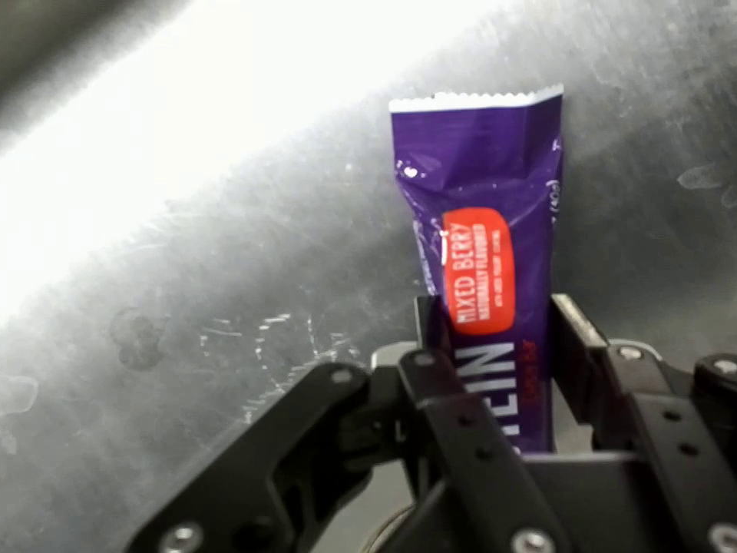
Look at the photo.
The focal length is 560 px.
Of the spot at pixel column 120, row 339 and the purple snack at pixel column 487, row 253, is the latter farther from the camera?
no

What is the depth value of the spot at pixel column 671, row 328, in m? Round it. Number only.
0.18

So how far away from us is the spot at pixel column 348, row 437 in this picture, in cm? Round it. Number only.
12

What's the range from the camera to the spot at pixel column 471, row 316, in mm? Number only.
148

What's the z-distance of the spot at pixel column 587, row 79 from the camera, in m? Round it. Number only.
0.16

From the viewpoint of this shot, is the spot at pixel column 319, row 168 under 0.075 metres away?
no

